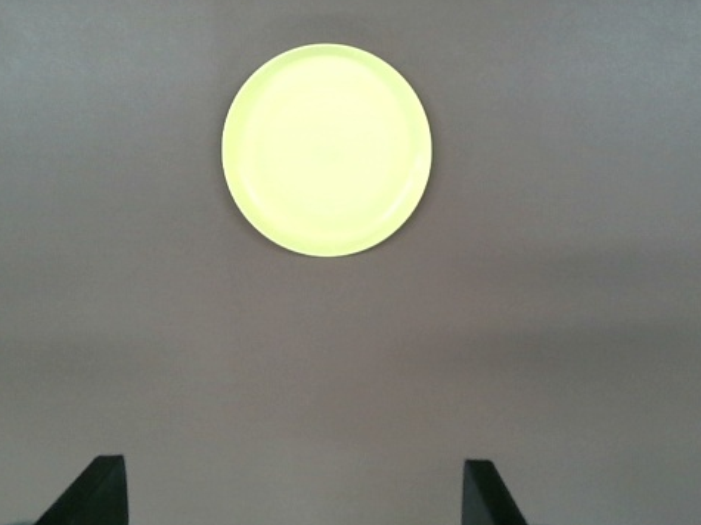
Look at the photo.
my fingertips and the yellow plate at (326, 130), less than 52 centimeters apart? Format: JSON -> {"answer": true}
